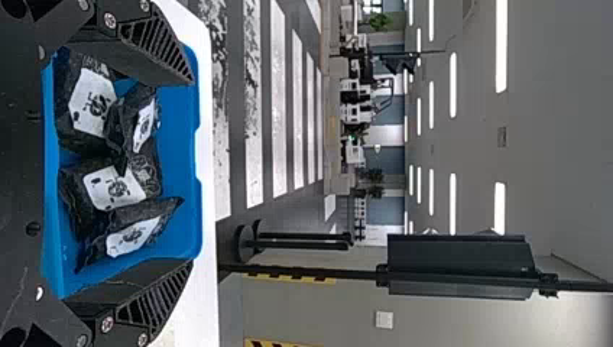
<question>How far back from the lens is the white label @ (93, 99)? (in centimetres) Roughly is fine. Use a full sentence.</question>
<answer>In camera coordinates, the white label @ (93, 99) has a depth of 34 cm.</answer>
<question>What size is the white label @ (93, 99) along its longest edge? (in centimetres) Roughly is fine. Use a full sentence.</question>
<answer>The span of the white label @ (93, 99) along its longest direction is 6 cm.</answer>
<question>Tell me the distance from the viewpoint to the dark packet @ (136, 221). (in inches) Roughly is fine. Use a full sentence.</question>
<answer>The depth of the dark packet @ (136, 221) is 15 in.</answer>
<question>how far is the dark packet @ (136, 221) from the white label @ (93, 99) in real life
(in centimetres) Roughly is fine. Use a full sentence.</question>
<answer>The 3D distance between the white label @ (93, 99) and the dark packet @ (136, 221) comes to 15 cm.</answer>
